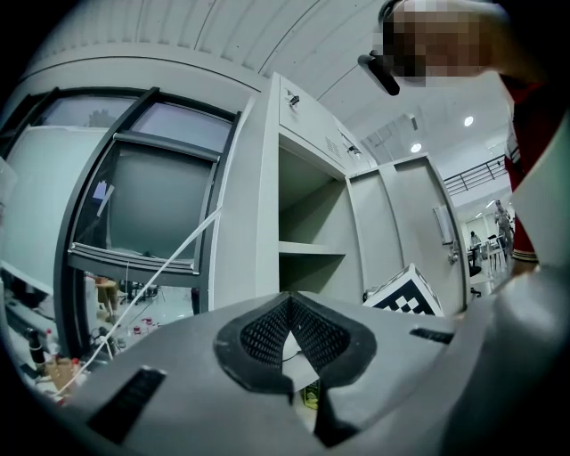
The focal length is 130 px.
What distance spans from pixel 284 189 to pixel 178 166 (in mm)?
875

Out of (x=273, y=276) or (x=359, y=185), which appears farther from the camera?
(x=359, y=185)

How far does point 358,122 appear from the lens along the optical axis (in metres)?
1.364

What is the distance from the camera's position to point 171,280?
561 mm

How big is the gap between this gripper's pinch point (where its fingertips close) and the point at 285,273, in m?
0.499

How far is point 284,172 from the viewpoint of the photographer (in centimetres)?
39.5

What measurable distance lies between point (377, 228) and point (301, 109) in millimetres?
423

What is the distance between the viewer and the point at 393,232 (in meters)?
0.277

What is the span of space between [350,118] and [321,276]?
2116mm

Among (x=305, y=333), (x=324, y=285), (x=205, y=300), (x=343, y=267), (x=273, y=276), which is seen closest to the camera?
(x=305, y=333)

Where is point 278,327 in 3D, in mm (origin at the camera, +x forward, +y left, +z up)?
(85, 6, -74)

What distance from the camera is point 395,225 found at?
0.275m

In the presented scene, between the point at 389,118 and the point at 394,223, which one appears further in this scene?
the point at 389,118

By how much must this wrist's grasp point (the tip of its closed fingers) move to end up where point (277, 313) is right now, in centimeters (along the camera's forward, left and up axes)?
(-2.4, 1.4, -0.8)

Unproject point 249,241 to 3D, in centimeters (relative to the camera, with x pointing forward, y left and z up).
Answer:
(17.4, 4.8, -2.0)

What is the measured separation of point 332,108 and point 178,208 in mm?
2029

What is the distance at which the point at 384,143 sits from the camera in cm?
366.9

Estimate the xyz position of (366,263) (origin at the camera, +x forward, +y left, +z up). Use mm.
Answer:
(309, -206, -93)

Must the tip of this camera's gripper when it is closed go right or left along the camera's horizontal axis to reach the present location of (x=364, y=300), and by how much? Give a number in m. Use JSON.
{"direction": "right", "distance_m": 0.106}

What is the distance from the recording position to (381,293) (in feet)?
0.352

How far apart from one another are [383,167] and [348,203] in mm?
146

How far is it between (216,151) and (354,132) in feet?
5.577

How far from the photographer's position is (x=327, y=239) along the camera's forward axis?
1.409ft

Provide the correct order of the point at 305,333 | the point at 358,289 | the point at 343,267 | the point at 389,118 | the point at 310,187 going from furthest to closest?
1. the point at 389,118
2. the point at 310,187
3. the point at 343,267
4. the point at 358,289
5. the point at 305,333

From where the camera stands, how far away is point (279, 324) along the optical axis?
8.6 centimetres

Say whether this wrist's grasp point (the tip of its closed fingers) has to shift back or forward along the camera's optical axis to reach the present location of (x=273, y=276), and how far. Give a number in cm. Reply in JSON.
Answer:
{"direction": "forward", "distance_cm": 4.4}

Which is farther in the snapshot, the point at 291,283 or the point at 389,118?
the point at 389,118
